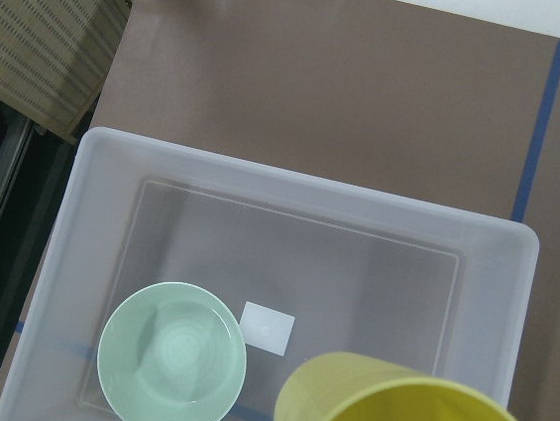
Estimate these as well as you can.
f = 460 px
(1) need distance the small white label near (268, 328) to the cup near (406, 411)
Give it in cm. Tell me briefly.
Solution: Just about 20.8 cm.
(2) Edge to edge, how wide is the small white label? Give it in cm. Tell me briefly.
Solution: Around 4.6 cm across.
(3) Pick the farther one: the green bowl or the cup. Tell me briefly.
Solution: The green bowl is further.
(4) Estimate the distance from the camera to the small white label. Give it in cm. Tell me briefly.
Solution: The depth is 40.2 cm.
